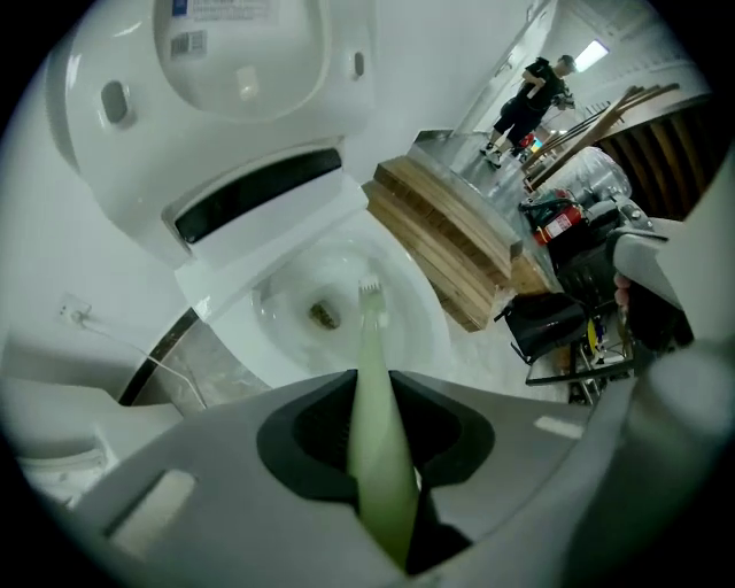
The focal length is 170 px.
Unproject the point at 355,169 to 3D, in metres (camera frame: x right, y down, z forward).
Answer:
(-0.076, -0.576, 0.732)

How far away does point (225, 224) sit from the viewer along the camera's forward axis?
0.598 ft

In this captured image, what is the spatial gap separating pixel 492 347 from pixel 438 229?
78.6 centimetres

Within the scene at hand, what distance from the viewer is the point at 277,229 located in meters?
0.256

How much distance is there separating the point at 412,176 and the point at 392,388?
3.579 feet

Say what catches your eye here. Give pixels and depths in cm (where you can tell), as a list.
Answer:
- pale green plastic toilet brush (368, 333)
- white ceramic toilet bowl (276, 303): 37.0 cm

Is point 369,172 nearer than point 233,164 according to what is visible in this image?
No

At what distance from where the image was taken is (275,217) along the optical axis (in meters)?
0.239

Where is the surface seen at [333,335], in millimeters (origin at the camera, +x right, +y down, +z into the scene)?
(-110, 135, 488)

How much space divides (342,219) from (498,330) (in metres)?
1.164

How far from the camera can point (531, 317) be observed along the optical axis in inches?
33.98

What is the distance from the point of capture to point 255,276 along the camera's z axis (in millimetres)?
248

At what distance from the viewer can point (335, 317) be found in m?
0.530

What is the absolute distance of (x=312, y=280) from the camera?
45.7 cm

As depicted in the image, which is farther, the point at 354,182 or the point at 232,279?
the point at 354,182

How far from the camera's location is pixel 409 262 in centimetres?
38.2

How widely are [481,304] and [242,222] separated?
1.021 meters

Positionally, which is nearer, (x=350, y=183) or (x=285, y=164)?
(x=285, y=164)
